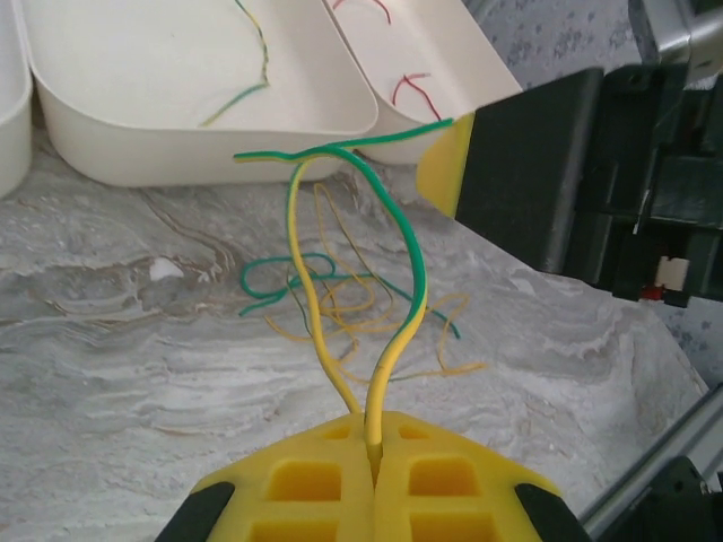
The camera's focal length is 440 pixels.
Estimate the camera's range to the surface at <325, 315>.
35.4 cm
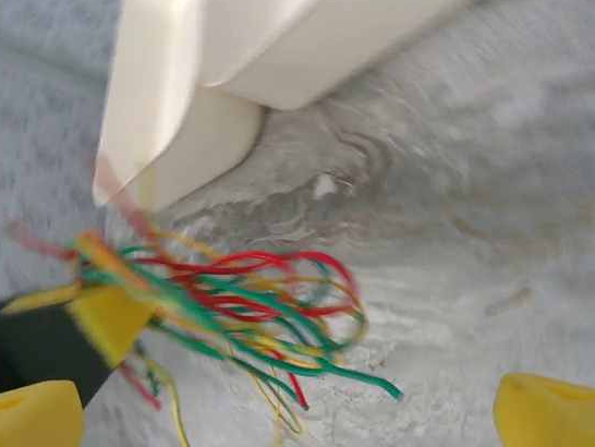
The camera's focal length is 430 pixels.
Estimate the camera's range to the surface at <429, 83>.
25.1 cm
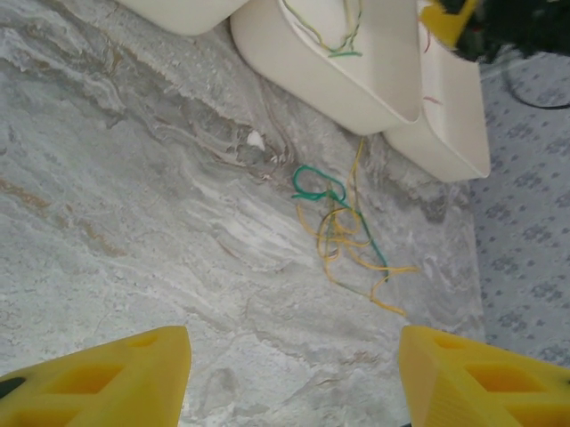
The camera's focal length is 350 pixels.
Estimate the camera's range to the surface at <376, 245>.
45.4 cm
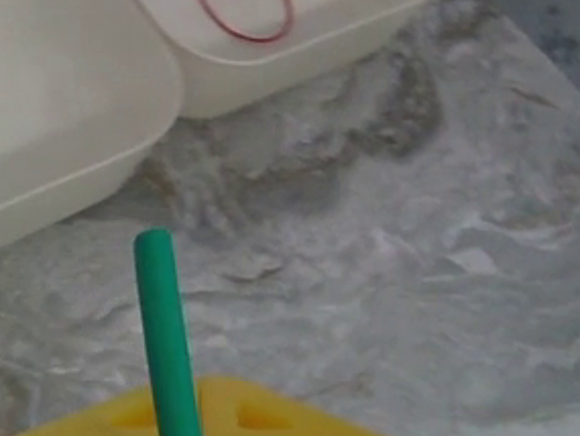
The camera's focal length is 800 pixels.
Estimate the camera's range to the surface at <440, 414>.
48.6 cm
